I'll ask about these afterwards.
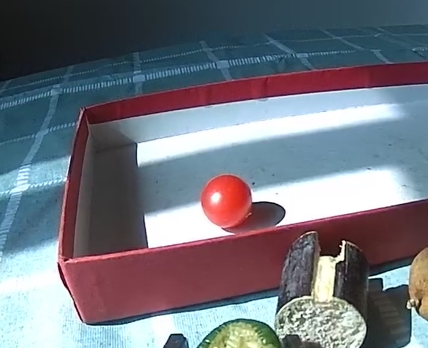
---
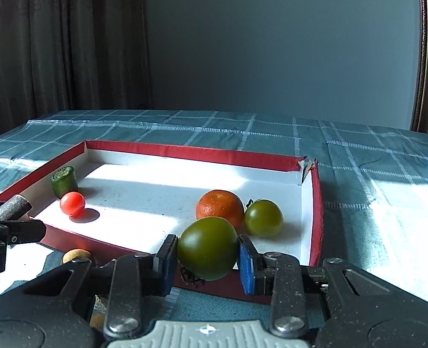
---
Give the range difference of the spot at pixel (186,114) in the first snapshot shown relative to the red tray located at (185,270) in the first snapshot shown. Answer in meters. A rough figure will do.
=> 0.17 meters
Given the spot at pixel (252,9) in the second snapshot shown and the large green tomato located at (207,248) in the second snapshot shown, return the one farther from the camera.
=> The spot at pixel (252,9) in the second snapshot shown
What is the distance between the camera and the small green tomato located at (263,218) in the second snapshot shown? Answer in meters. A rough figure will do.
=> 0.24 meters
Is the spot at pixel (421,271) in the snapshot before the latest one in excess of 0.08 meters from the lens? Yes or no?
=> Yes
